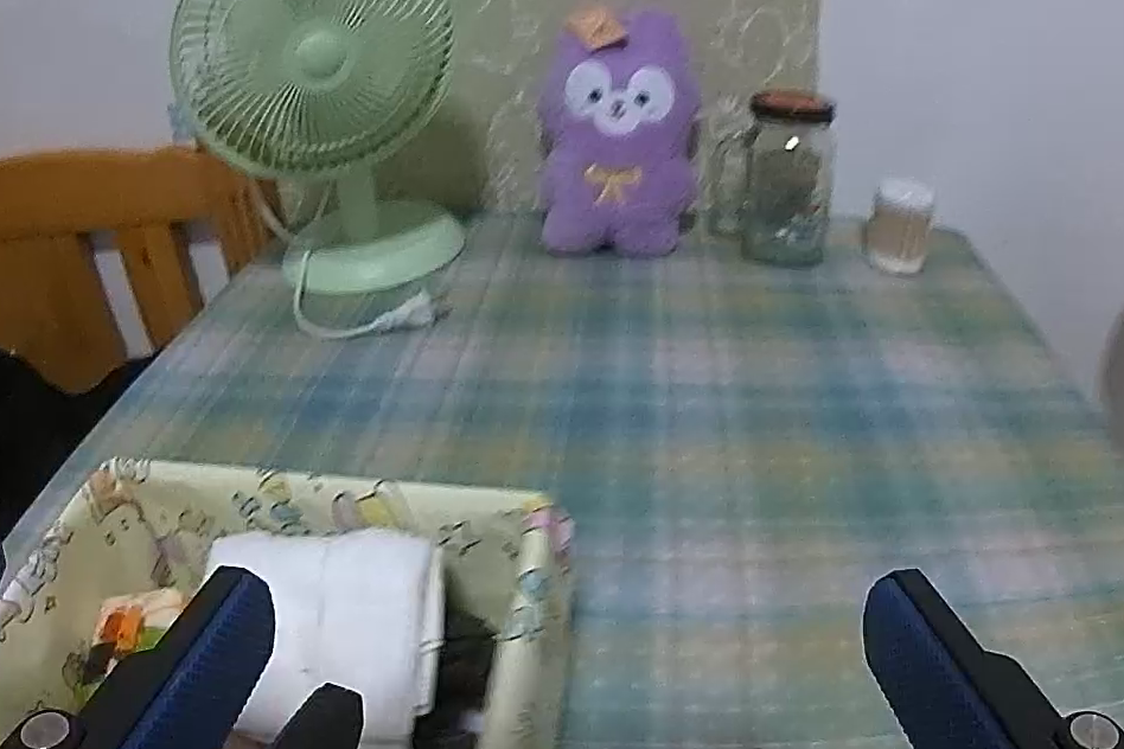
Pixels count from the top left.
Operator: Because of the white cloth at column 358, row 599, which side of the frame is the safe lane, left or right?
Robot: right
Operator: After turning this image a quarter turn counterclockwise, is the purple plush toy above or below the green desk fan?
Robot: above
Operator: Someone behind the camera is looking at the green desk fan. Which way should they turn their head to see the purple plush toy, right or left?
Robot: right
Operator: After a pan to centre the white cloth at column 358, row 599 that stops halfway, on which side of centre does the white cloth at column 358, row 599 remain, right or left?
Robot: left
